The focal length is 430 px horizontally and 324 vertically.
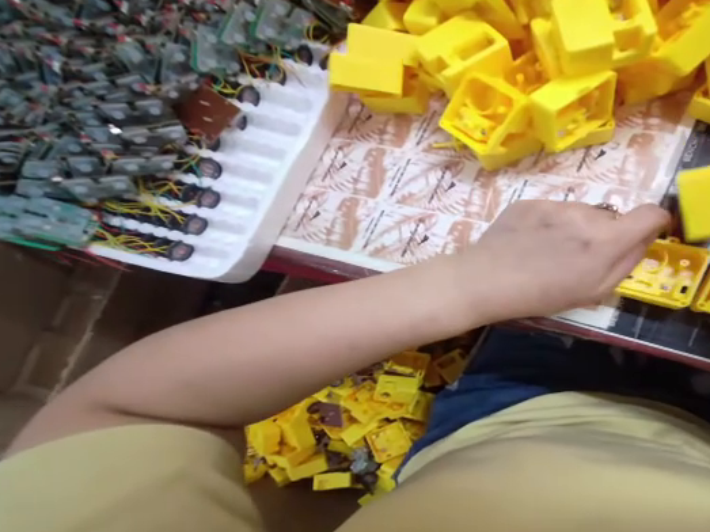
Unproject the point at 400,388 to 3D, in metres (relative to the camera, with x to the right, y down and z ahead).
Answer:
(0.050, 0.177, 0.465)

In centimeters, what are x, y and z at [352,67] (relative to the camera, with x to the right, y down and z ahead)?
(0.3, -16.2, 28.9)

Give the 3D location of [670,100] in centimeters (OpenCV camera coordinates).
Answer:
(19.9, -14.3, 24.0)

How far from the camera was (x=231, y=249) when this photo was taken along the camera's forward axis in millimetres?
324

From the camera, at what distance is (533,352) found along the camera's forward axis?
38.0 cm

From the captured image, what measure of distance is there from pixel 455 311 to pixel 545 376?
8.92 inches

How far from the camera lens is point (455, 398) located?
402mm

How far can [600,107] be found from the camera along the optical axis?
0.761ft

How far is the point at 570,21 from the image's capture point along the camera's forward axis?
200 mm

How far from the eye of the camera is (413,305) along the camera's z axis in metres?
0.211

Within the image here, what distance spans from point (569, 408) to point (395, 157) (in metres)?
0.285

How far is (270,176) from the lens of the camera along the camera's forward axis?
329 millimetres

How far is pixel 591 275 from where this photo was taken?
184 mm

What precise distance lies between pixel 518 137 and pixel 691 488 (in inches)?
10.21

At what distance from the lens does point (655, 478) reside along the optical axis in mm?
160
